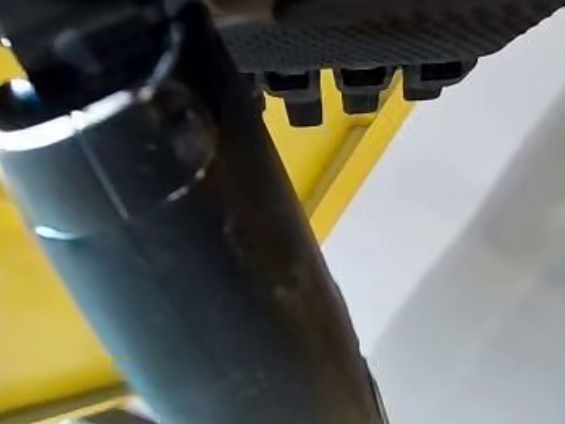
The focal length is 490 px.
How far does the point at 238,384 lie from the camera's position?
0.07 metres

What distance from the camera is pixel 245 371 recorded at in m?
0.07

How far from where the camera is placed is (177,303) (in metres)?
0.06

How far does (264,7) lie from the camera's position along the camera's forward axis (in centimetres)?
5.8

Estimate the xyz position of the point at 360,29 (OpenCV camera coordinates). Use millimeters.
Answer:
(10, -24, 65)

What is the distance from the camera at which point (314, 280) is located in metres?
0.07

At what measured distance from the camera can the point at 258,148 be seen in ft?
0.21

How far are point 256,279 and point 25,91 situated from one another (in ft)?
0.11

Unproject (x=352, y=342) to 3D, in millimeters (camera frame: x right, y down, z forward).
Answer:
(11, 21, 79)

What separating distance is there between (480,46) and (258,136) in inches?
1.38

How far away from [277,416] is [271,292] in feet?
0.07

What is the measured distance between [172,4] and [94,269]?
0.03 meters

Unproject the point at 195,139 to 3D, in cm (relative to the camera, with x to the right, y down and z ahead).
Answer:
(-1.0, -0.8, 5.6)

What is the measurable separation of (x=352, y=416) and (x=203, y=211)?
4.4 cm

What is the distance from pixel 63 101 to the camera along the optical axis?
58 millimetres

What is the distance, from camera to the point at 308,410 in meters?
0.07

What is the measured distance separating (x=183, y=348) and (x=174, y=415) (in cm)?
1.2

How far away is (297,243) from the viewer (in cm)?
6.9
